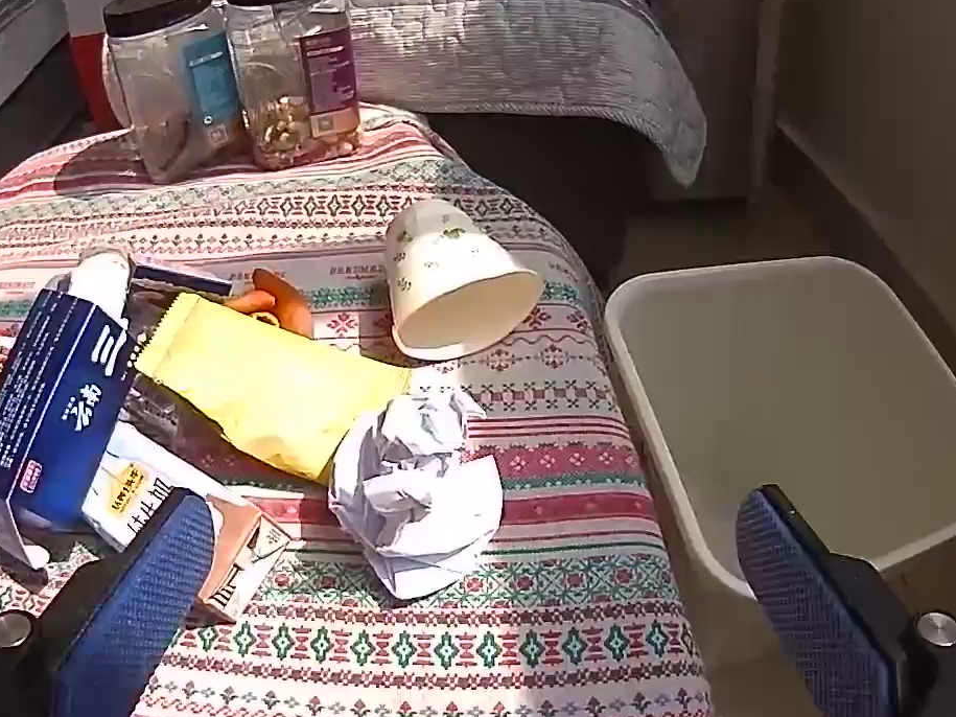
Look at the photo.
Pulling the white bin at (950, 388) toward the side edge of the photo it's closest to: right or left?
Right
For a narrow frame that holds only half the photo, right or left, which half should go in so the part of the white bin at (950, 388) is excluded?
Left
